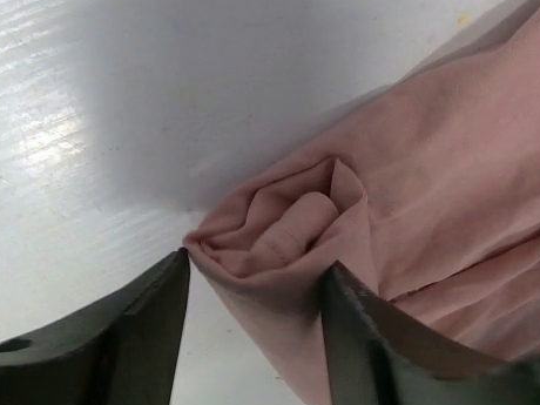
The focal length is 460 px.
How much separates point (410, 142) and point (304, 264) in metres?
0.057

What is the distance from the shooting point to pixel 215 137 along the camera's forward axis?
15.2 cm

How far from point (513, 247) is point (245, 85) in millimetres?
153

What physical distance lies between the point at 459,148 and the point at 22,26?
14.3 cm

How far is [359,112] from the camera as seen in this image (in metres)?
0.155

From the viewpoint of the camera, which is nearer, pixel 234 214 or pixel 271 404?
pixel 234 214

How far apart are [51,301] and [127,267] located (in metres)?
0.033

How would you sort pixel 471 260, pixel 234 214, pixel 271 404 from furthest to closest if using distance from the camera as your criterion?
pixel 271 404, pixel 471 260, pixel 234 214

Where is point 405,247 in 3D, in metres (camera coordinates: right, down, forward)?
(0.057, 0.019, 0.191)

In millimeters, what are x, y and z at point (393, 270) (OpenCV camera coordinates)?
(53, 29, 196)

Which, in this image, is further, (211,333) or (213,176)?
(211,333)

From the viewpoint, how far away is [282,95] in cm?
14.8

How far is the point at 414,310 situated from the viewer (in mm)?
213

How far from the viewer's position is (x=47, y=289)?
17.2cm

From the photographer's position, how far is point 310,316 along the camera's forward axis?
0.158m

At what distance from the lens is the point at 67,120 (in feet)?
0.449

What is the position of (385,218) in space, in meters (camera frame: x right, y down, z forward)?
(0.044, 0.006, 0.174)

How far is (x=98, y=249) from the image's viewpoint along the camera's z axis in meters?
0.167

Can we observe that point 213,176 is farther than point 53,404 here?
Yes

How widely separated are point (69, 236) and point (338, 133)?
0.100m

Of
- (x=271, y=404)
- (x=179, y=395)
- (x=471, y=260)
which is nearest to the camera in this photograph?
(x=471, y=260)

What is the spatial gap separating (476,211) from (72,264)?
0.524 feet

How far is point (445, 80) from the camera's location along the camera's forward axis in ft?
0.498
